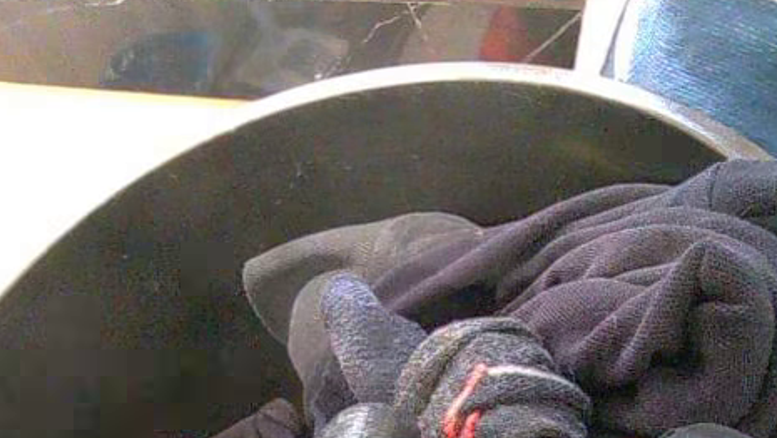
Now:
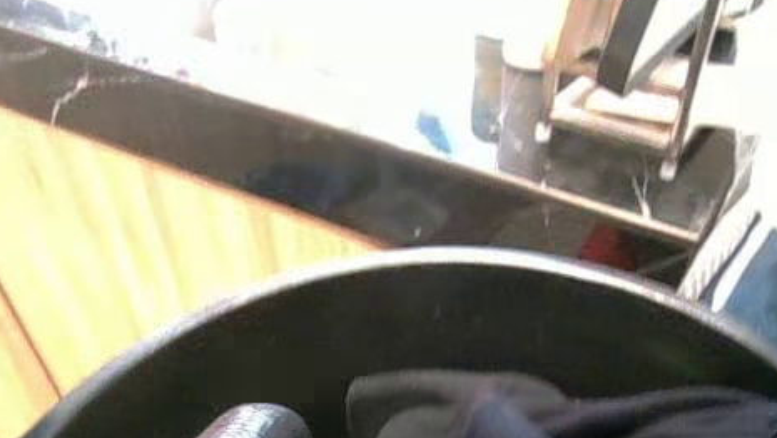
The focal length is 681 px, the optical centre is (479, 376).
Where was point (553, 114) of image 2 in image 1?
out of view
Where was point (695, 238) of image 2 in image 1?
out of view
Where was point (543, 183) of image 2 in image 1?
out of view
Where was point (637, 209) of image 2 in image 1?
out of view
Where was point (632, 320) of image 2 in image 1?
[511, 115]
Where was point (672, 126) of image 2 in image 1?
out of view
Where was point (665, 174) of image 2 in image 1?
out of view
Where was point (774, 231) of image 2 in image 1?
out of view
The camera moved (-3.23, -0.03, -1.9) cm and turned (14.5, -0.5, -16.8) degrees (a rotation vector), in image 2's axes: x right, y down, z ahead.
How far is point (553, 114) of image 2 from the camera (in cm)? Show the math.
Match in image 1: out of view, so can't triangulate
Depth ≈ 51.0 cm
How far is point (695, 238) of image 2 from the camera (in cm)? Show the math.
Match in image 1: out of view, so can't triangulate
Depth ≈ 44.7 cm
